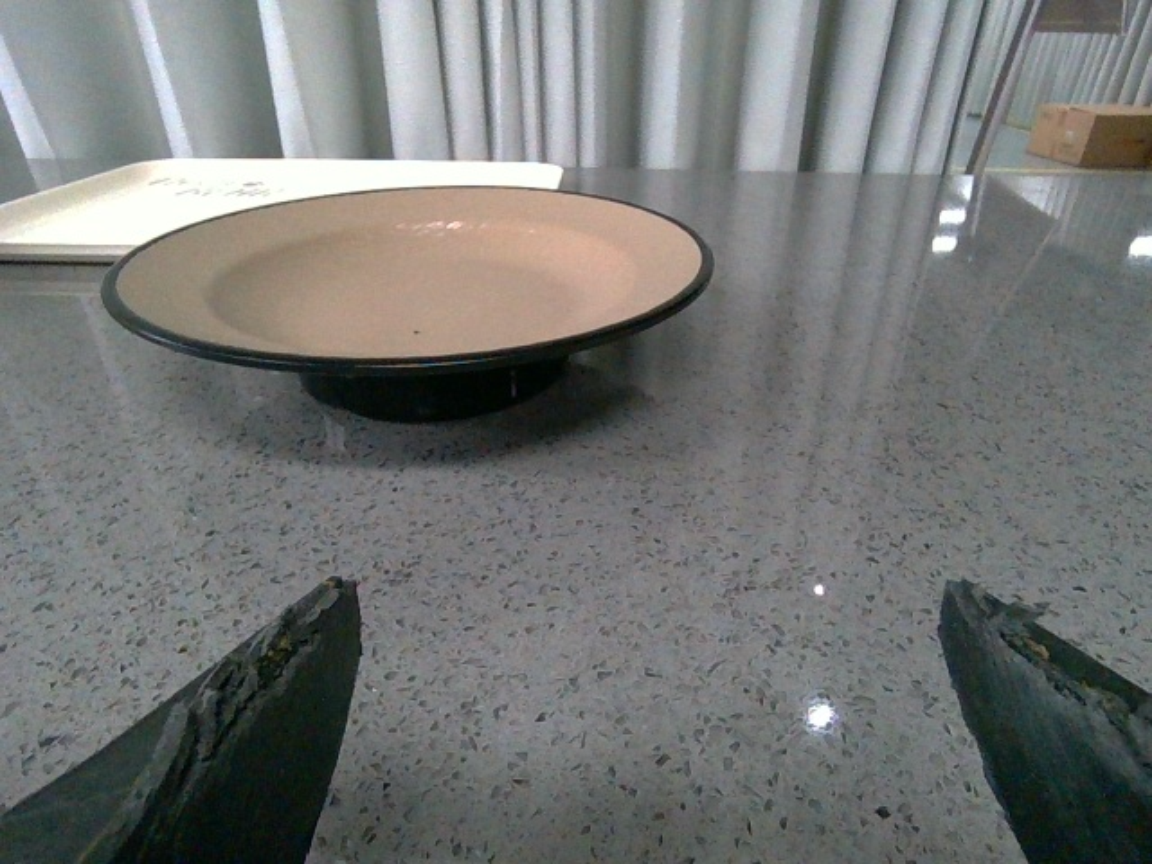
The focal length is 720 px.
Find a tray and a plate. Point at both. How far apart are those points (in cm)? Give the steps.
Tray: pixel (108, 206), depth: about 54.9 cm
Plate: pixel (407, 270), depth: about 34.0 cm
Difference across the image: about 29.9 cm
Depth difference = 54.9 - 34.0 = 20.9 cm
Straight-line distance = sqrt(difference across the image^2 + depth difference^2) = sqrt(29.9^2 + 20.9^2) = 36.5 cm
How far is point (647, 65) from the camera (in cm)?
66.0
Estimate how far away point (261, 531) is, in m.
0.203
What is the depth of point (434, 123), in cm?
67.5
